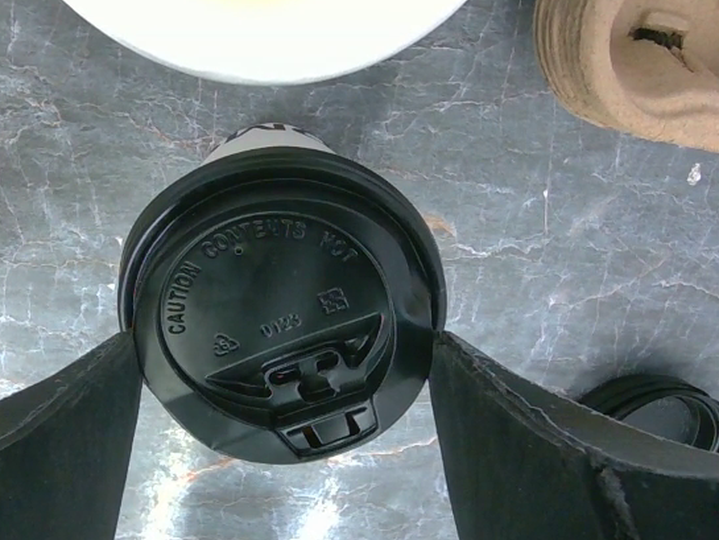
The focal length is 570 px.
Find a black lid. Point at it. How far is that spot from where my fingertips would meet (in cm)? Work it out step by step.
Where the fingertips would meet: pixel (285, 345), depth ≈ 15.0 cm
Black lid: pixel (284, 281), depth ≈ 14.1 cm
Forward = object depth − fingertip depth = 14.1 − 15.0 = -0.9 cm
Right of the fingertips ≈ 0.0 cm
Down from the fingertips ≈ -1.6 cm
Total distance = √(forward² + right² + down²) = √((-0.9)² + 0.0² + (-1.6)²) = 1.8 cm
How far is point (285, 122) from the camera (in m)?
0.24
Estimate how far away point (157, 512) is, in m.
0.34
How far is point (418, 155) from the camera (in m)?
0.25
